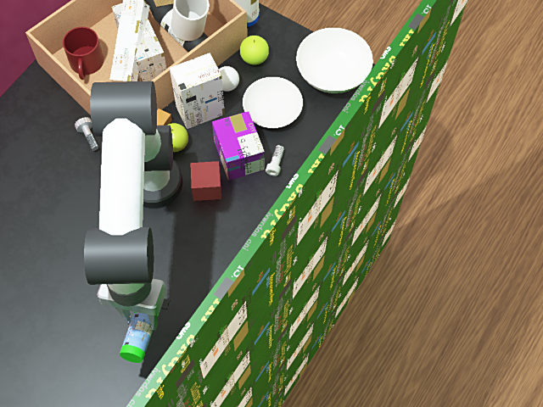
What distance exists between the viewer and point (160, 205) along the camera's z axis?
6.173ft

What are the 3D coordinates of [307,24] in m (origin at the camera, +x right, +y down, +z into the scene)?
(0.132, -0.658, 3.174)

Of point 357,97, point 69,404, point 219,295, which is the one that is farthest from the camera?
point 69,404

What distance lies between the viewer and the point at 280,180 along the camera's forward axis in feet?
6.31

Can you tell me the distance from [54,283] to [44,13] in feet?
2.88

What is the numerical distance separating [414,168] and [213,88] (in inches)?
47.57

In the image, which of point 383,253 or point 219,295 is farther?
point 383,253

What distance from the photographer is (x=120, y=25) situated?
195.9 centimetres

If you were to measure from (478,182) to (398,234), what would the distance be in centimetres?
33.7

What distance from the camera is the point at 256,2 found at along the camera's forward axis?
2.04 meters

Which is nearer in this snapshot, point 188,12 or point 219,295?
point 219,295

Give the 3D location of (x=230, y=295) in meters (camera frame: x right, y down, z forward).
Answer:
(-0.060, 0.134, 1.256)

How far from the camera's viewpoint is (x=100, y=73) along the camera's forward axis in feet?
6.69

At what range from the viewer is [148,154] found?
1.69 metres

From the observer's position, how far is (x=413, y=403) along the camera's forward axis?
8.448ft

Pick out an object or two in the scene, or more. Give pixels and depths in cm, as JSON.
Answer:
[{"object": "bowl", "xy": [334, 60], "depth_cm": 205.8}, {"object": "box", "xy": [238, 146], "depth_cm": 186.1}]

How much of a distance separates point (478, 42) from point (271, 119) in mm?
1435

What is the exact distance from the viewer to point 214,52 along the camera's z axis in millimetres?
1995
